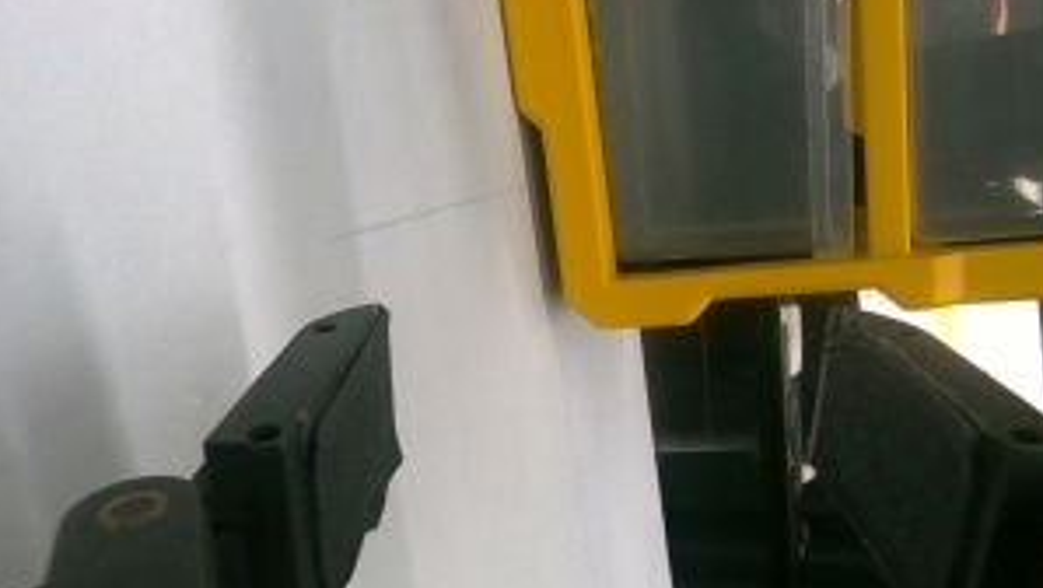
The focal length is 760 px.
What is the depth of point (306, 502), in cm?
7.2
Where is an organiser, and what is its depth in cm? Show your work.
Pixel: (715, 103)
Edge pixels: (601, 96), (846, 92)
Apparent size = sqrt((846 - 601)^2 + (96 - 92)^2) = 245 px
Real size ≈ 7.7 cm
Distance = focal length * real size / apparent size = 760 * 7.7 / 245 = 23.9 cm
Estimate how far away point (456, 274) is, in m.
0.206
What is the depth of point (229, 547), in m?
0.069
